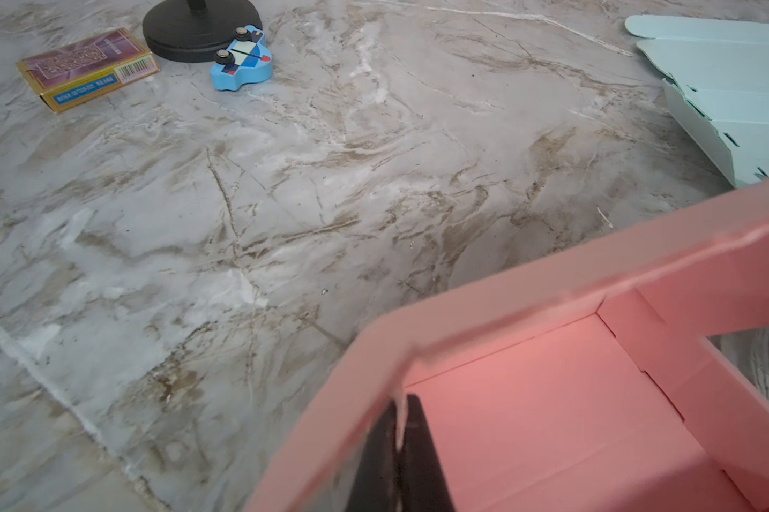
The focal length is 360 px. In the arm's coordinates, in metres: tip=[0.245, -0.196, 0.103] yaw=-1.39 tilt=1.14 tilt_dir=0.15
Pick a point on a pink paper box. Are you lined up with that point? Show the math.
Pink paper box: pixel (591, 414)
Spot straight below the gripper: (379, 469)
Error right in the picture ≈ 0.108 m
Error up in the picture ≈ 0.022 m
Picture right, in the arm's axes = (cos(yaw), sin(yaw)) = (cos(-1.39), sin(-1.39)) = (0.180, -0.984)
Picture up, in the arm's axes = (-sin(yaw), cos(yaw)) = (0.984, 0.180)
Move = error right × picture right + error up × picture up = 0.108 × (0.180, -0.984) + 0.022 × (0.984, 0.180) = (0.041, -0.102) m
Goal = tip + move = (0.245, -0.196) + (0.041, -0.102) = (0.286, -0.298) m
Distance to move = √(0.041² + (-0.102)²) = 0.110 m
Lined up (within 0.02 m)? 0.110 ≥ 0.02, so no
